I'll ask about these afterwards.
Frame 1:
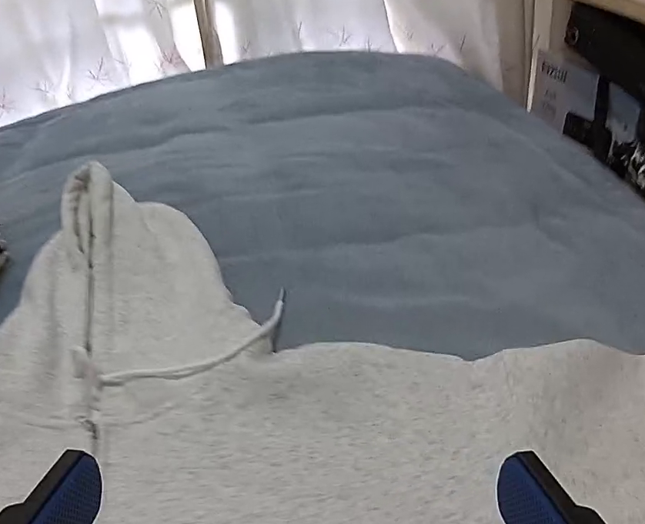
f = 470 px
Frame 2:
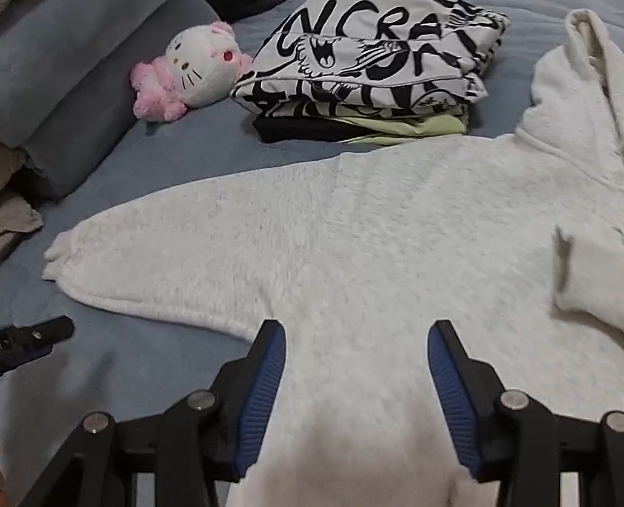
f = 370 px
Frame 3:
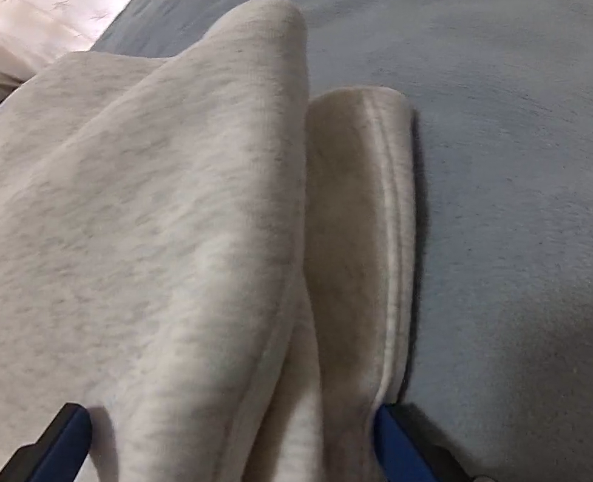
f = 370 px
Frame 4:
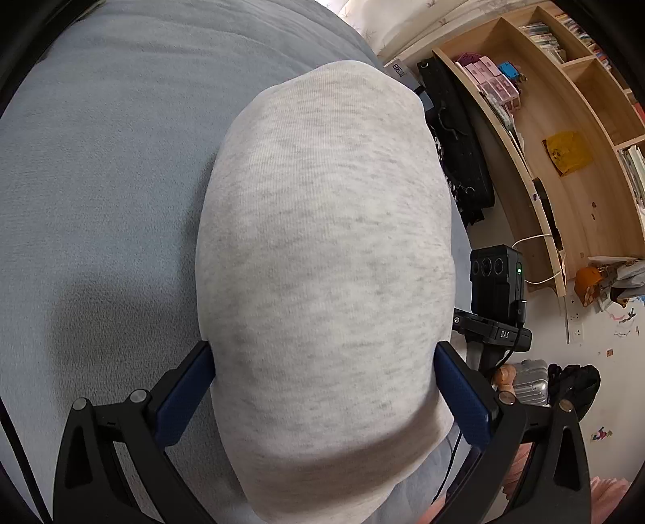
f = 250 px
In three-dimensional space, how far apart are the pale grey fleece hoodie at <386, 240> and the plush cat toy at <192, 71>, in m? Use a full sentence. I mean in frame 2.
In the real scene, the pale grey fleece hoodie at <386, 240> and the plush cat toy at <192, 71> are separated by 0.456 m, point to point.

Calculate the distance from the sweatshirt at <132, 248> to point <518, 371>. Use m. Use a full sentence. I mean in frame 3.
distance from the sweatshirt at <132, 248> to point <518, 371> is roughly 0.116 m

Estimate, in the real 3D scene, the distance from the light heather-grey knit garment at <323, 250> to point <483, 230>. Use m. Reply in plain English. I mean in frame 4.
Straight-line distance, the light heather-grey knit garment at <323, 250> to point <483, 230>: 1.235 m.

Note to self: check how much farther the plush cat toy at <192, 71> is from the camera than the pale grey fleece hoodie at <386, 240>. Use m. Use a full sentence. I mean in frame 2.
The plush cat toy at <192, 71> sits deeper in the scene than the pale grey fleece hoodie at <386, 240>, by 0.240 m.

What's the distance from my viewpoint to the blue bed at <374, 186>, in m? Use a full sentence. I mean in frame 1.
The blue bed at <374, 186> is at a depth of 0.597 m.

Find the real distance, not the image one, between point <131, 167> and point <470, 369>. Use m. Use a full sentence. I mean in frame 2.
The segment joining point <131, 167> and point <470, 369> has a length of 0.577 m.

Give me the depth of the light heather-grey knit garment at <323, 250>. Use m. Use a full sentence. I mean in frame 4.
The distance from the camera to the light heather-grey knit garment at <323, 250> is 0.088 m.

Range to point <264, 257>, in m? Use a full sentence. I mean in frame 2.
The distance from the camera to point <264, 257> comes out to 0.328 m.

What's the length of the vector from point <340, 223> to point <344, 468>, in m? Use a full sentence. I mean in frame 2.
The distance of point <340, 223> from point <344, 468> is about 0.204 m.

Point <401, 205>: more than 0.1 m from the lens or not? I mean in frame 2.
Yes

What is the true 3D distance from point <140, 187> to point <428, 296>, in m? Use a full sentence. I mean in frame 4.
Between point <140, 187> and point <428, 296>, the distance is 0.171 m.

